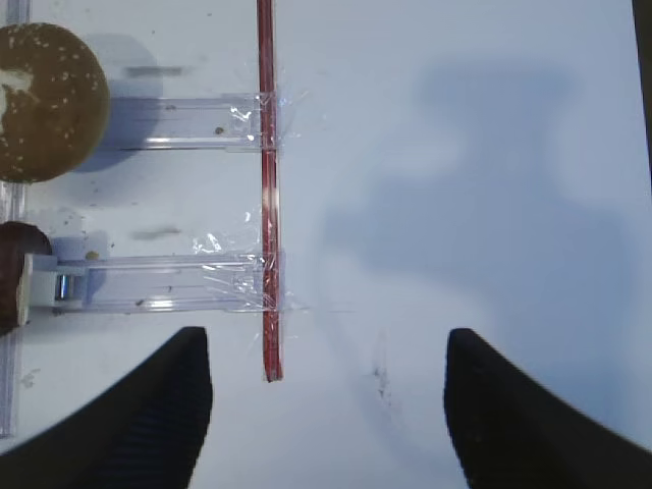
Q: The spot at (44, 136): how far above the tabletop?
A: Around 70mm.
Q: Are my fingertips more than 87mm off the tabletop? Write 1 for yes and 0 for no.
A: 1.
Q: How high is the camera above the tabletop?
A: Around 333mm.
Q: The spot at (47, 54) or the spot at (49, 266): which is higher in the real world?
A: The spot at (47, 54).
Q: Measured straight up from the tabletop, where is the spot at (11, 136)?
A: Around 70mm.
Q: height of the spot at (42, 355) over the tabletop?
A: Around 0mm.
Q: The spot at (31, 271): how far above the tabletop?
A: Around 48mm.
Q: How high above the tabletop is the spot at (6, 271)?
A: Around 55mm.
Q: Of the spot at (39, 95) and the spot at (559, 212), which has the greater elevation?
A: The spot at (39, 95).
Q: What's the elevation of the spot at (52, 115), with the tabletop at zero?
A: Around 72mm.
